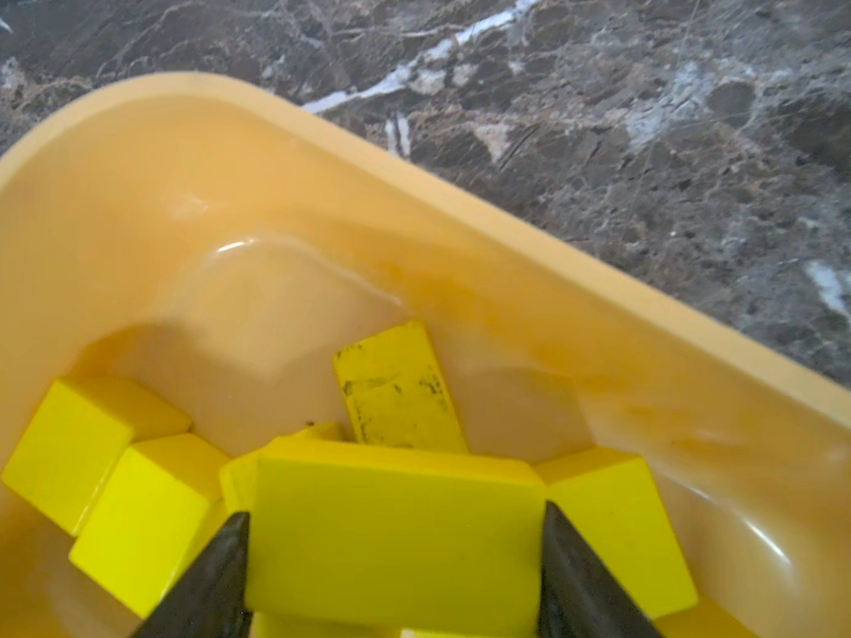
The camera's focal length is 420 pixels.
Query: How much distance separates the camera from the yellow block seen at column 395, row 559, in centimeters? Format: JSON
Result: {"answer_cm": 8.3}
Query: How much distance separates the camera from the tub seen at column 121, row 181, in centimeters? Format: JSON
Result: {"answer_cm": 11.0}
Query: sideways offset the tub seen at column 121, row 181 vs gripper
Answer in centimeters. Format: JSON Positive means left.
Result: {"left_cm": 7.2}
